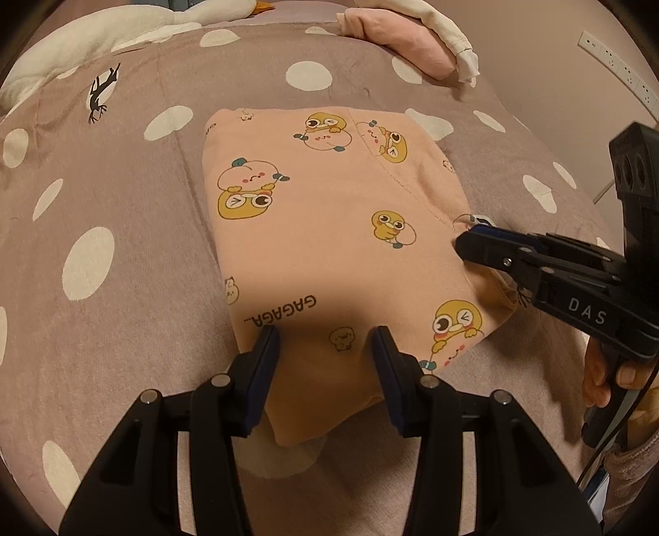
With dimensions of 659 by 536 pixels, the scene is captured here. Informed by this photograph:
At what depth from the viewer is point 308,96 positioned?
0.247 meters

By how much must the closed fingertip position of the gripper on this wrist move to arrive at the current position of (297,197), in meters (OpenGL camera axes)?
(-0.018, 0.075, -0.006)

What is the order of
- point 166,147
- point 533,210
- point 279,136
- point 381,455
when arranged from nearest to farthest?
1. point 381,455
2. point 279,136
3. point 166,147
4. point 533,210

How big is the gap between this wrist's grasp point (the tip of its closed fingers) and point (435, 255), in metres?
0.073

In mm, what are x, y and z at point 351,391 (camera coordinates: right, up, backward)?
(10, -56, -107)

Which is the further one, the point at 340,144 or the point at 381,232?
the point at 340,144

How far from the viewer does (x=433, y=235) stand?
0.464ft

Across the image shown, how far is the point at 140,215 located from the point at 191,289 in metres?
0.081

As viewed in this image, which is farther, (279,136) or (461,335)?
(279,136)

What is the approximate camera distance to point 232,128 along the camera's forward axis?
0.487 feet

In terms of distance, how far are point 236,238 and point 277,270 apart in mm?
27

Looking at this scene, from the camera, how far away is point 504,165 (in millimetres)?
242

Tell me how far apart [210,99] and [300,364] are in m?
0.291

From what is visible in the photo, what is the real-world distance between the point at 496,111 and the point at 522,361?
0.473 metres

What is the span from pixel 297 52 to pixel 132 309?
1.197 ft

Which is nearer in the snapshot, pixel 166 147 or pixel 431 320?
pixel 431 320

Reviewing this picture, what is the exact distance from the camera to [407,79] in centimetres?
30.7

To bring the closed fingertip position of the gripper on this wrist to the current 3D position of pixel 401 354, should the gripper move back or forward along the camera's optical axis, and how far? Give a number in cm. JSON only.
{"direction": "back", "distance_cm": 3.9}

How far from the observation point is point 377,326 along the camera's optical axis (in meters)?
0.114

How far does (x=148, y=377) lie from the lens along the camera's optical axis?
0.096m

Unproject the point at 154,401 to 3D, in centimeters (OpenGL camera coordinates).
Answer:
(-5.8, -4.4, -6.0)

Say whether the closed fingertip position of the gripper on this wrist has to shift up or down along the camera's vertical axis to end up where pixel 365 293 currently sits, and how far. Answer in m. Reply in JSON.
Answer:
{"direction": "up", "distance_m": 0.024}

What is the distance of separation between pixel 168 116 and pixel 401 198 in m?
0.267

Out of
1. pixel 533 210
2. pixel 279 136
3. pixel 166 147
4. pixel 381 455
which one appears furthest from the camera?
pixel 533 210

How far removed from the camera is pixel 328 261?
4.77 inches

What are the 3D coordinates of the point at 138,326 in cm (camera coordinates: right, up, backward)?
(-10.6, -3.1, -10.7)

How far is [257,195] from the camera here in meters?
0.132
